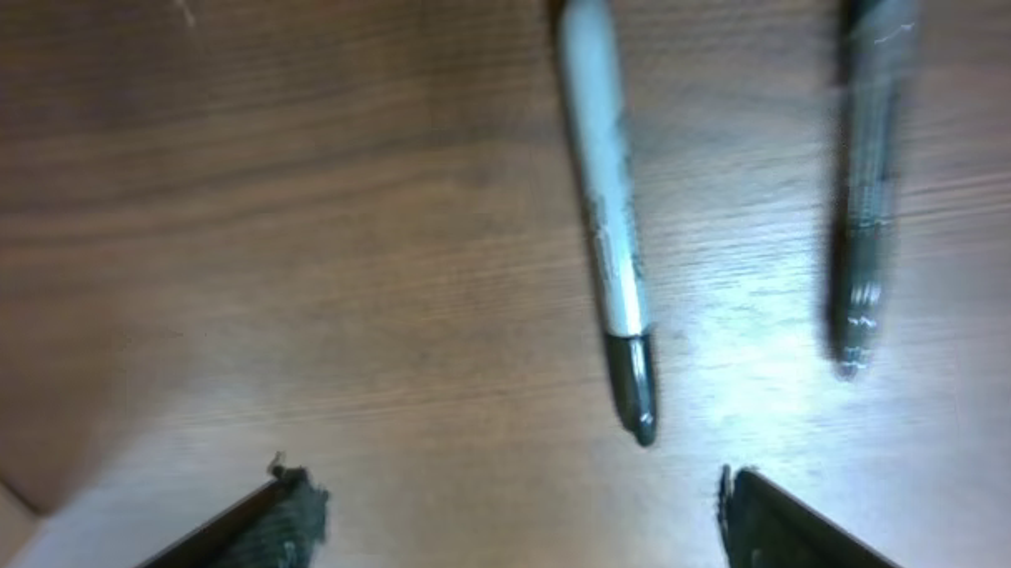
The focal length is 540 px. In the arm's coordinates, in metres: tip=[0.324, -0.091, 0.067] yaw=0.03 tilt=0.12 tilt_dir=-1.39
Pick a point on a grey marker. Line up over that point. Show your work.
Grey marker: at (585, 30)
Going straight down, the gripper lands at: (519, 281)
Error right in the picture ≈ 0.014 m
Error up in the picture ≈ 0.068 m
Picture right, in the arm's axes = (cos(yaw), sin(yaw)) = (cos(0.03), sin(0.03)) = (1.000, 0.030)
Picture up, in the arm's axes = (-sin(yaw), cos(yaw)) = (-0.030, 1.000)
Move = error right * picture right + error up * picture up = 0.014 * (1.000, 0.030) + 0.068 * (-0.030, 1.000) = (0.012, 0.068) m
Goal = tip + move = (0.324, -0.091) + (0.012, 0.068) = (0.336, -0.023) m
Length of the move = sqrt(0.012^2 + 0.068^2) = 0.069 m
Lined up already (within 0.02 m)? 0.069 >= 0.02, so no
